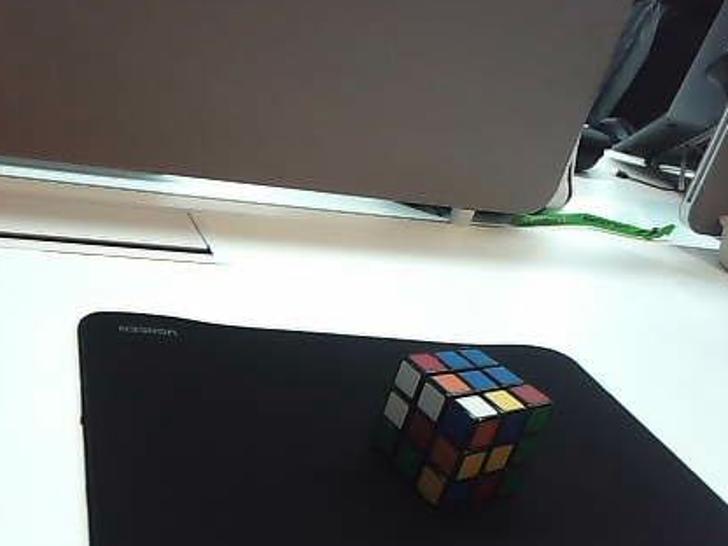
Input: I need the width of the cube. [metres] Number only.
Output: 0.080
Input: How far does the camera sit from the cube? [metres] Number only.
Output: 0.380
